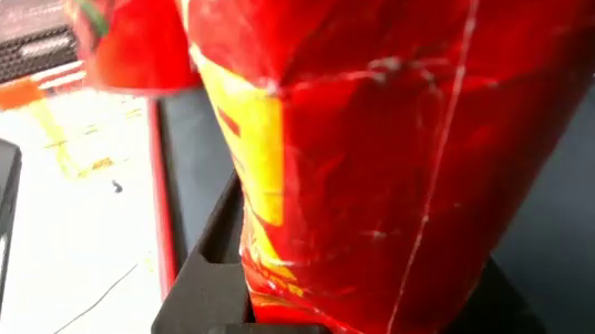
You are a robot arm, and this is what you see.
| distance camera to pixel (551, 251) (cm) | 18.5 |
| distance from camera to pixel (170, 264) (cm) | 19.8 |
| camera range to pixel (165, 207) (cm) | 22.7 |
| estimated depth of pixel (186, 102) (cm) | 30.5 |
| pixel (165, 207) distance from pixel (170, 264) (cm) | 4.3 |
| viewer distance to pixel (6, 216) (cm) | 37.2 |
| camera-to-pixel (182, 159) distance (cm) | 25.7 |
